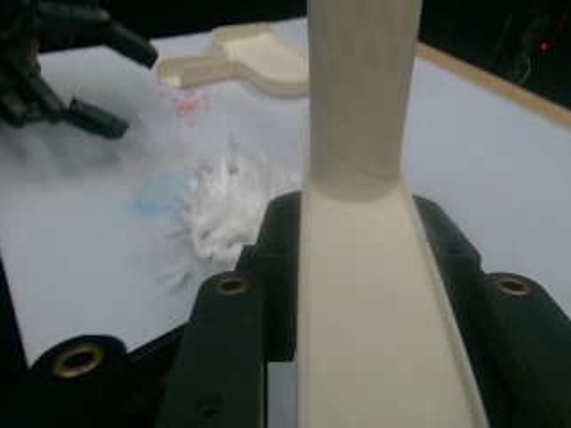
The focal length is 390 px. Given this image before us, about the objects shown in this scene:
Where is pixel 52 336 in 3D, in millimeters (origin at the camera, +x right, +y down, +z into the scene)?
(-117, 62, 206)

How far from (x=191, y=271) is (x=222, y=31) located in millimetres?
372

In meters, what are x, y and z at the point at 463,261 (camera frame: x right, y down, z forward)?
(0.037, 0.010, 0.077)

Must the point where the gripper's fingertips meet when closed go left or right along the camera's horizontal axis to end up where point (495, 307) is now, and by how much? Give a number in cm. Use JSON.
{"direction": "right", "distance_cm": 1.7}

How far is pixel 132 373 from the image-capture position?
6.6 cm

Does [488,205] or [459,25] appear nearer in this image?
[488,205]

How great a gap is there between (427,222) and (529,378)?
0.148 ft

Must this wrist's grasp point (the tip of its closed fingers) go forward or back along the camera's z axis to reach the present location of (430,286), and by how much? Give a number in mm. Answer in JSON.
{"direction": "back", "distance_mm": 37}

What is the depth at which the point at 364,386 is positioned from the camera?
61 mm

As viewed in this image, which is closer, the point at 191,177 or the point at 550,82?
the point at 191,177

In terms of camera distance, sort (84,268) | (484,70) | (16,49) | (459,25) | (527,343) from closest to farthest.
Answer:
1. (527,343)
2. (84,268)
3. (16,49)
4. (459,25)
5. (484,70)

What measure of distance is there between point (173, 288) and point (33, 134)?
0.213 meters

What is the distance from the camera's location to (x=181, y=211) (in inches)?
10.88

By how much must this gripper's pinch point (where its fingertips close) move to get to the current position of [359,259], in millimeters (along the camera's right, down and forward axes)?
(-3, 3, -30)

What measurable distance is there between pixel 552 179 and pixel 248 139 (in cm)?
27.0

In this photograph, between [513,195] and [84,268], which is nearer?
[84,268]

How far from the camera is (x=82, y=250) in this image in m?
0.249

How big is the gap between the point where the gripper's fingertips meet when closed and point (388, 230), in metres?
0.025

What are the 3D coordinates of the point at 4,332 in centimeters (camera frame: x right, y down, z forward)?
(-18.0, 7.6, 26.5)

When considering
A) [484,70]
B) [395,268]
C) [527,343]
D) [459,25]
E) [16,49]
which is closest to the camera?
[527,343]

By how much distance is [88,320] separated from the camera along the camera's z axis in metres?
0.213

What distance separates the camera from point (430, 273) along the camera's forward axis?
0.076 metres

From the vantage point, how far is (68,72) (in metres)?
0.427

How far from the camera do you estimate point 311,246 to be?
0.278 feet

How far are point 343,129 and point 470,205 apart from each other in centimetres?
24.2

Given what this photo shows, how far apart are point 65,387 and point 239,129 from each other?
0.321m

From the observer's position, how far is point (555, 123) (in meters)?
0.397
